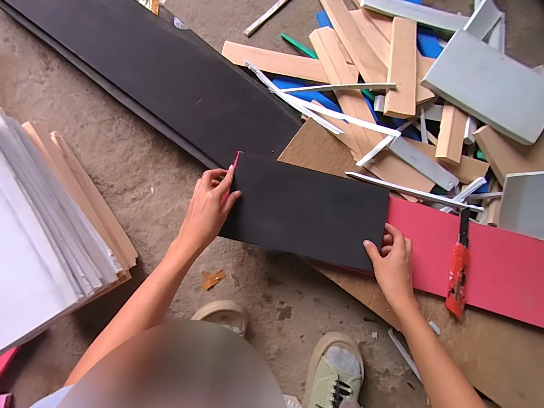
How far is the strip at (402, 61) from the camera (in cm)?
50.9
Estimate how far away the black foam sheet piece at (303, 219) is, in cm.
45.5
